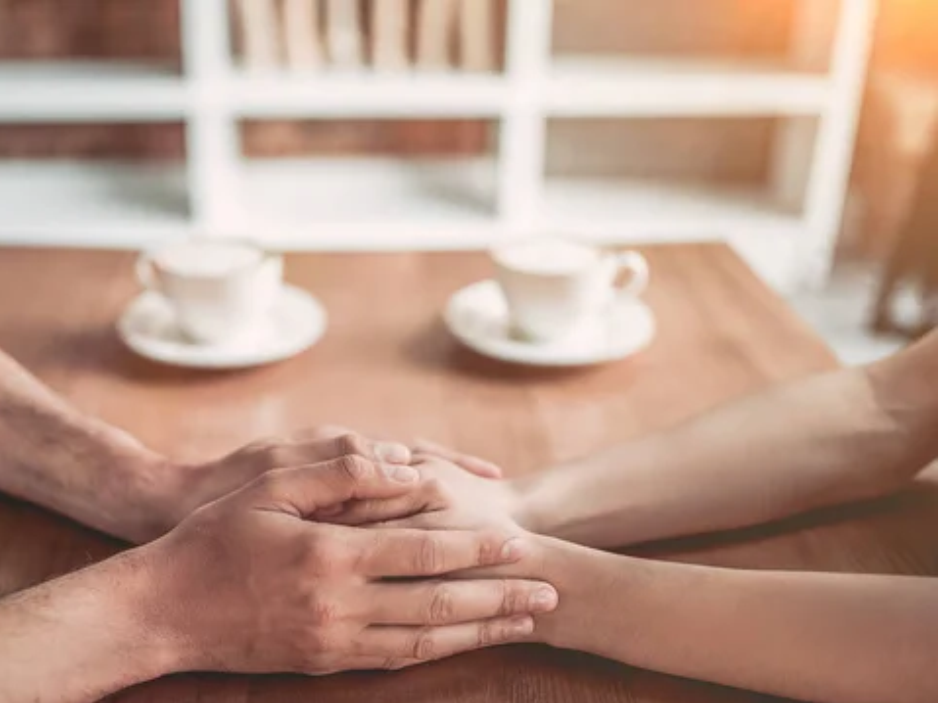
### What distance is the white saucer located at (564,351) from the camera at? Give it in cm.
118.5

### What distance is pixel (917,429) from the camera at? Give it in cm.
102.0

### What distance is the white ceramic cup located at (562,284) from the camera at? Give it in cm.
117.7

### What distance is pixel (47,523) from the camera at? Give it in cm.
101.1

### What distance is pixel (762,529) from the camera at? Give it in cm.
99.9

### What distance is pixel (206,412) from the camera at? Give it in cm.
113.0

